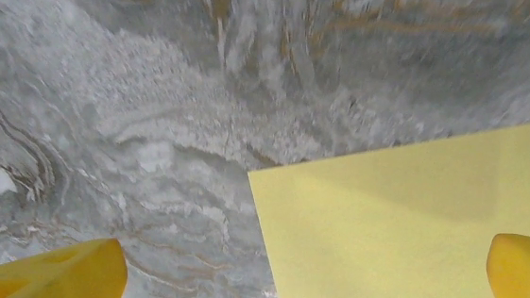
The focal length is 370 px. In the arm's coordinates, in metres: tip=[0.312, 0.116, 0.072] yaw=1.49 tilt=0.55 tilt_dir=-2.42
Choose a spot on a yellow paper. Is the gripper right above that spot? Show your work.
Yellow paper: at (379, 237)
Going straight down, the gripper lands at: (365, 194)
Gap right in the picture ≈ 0.004 m
Gap up in the picture ≈ -0.017 m
Picture right, in the arm's axes = (cos(yaw), sin(yaw)) = (cos(1.49), sin(1.49)) = (0.081, 0.997)
Picture up, in the arm's axes = (-sin(yaw), cos(yaw)) = (-0.997, 0.081)
Move = gap right × picture right + gap up × picture up = 0.004 × (0.081, 0.997) + (-0.017) × (-0.997, 0.081) = (0.017, 0.003) m
Target = tip + move = (0.312, 0.116) + (0.017, 0.003) = (0.329, 0.119) m
Distance to move = √(0.017² + 0.003²) = 0.017 m
Lined up (within 0.02 m)? 0.017 < 0.02, so yes
